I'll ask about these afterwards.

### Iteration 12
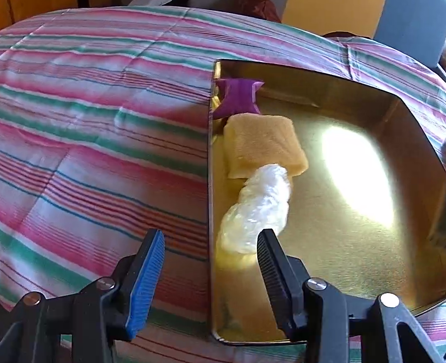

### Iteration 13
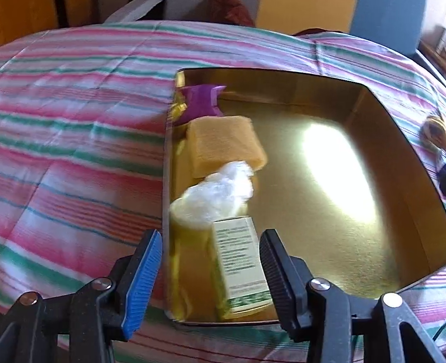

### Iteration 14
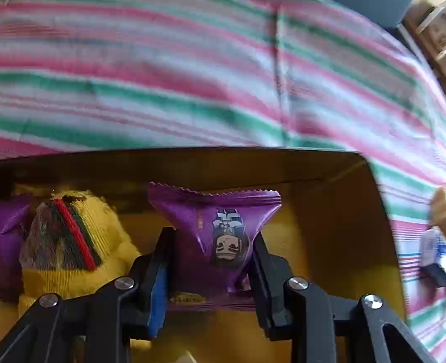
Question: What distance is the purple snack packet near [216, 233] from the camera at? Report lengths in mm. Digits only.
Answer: 92

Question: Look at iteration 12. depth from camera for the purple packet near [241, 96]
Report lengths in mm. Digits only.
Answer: 252

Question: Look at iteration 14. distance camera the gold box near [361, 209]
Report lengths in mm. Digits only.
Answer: 168

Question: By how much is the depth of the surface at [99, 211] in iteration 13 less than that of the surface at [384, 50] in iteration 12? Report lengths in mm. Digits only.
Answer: 252

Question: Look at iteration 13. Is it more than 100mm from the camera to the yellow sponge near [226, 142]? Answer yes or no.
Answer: yes

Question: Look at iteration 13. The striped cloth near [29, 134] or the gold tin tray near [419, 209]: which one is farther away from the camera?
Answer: striped cloth

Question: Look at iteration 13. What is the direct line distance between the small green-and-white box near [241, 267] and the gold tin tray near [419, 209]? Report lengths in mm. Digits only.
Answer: 225

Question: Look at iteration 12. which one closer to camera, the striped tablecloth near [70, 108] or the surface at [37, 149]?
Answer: surface at [37, 149]

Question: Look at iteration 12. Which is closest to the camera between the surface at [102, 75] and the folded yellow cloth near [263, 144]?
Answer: folded yellow cloth near [263, 144]

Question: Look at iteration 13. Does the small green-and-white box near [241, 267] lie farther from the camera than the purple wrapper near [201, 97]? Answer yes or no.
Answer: no

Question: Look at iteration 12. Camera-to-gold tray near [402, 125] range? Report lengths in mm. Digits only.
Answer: 288

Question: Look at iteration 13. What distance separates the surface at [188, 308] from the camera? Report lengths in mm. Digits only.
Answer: 181

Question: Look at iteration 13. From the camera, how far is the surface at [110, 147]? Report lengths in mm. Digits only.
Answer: 267

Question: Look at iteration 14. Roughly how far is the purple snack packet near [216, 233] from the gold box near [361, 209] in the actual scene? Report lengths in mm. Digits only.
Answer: 129

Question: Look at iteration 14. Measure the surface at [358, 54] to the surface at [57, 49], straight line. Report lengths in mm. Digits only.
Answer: 371

